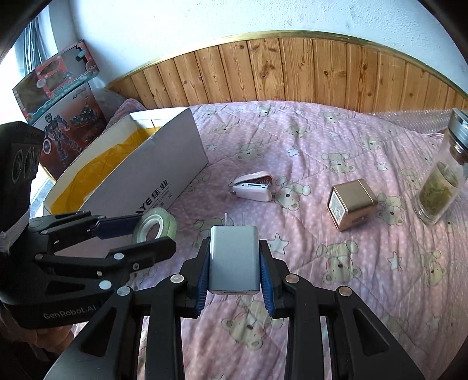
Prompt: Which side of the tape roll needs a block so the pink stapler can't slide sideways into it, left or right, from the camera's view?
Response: right

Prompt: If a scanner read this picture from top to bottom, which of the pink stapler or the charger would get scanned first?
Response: the pink stapler

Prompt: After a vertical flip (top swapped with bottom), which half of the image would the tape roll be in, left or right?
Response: left

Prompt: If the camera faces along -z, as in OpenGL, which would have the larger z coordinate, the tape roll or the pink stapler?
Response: the tape roll

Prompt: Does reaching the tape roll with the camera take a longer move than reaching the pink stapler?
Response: no

